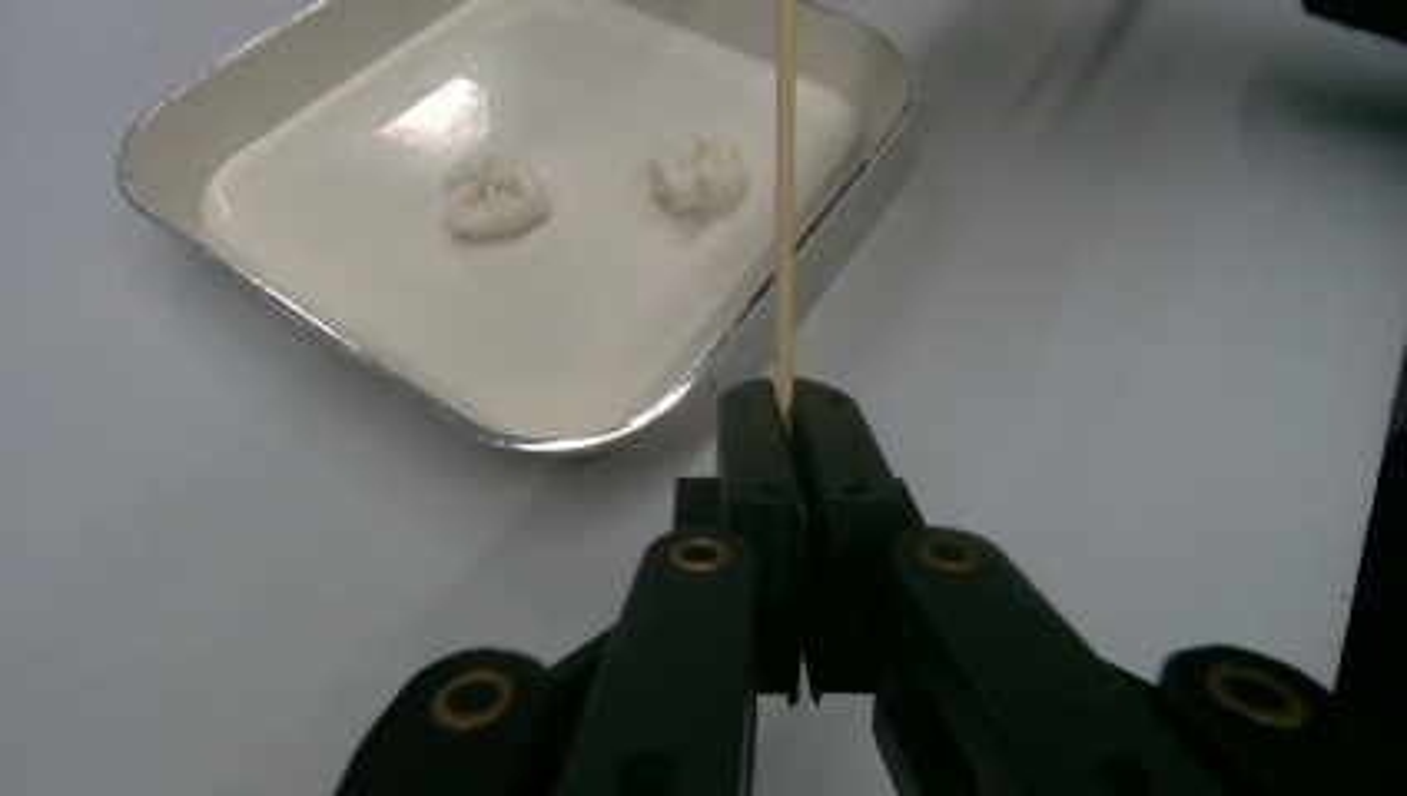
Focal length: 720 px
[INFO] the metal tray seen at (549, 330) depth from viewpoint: 6 inches
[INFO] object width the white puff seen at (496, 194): 1 inch
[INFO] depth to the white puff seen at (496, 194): 7 inches
